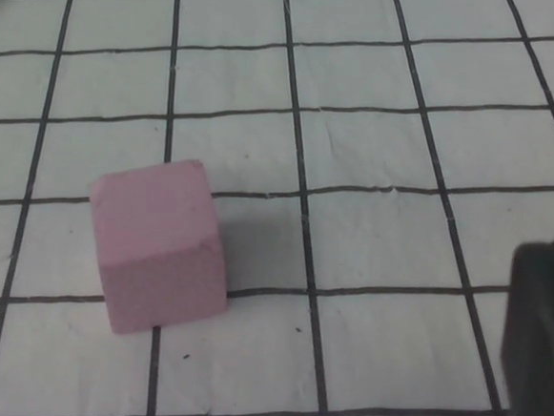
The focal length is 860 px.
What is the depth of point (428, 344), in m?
0.254
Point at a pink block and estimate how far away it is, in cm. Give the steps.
Position in the image: (153, 210)
Edges: (144, 168), (172, 323)
Span in the image = sqrt((172 - 144)^2 + (323 - 168)^2) = 158 px
Real span: about 4.7 cm
Distance from the camera = focal length * real span / span in the image = 860 * 4.7 / 158 = 25.6 cm
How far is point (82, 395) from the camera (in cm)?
24.6
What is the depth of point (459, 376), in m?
0.246
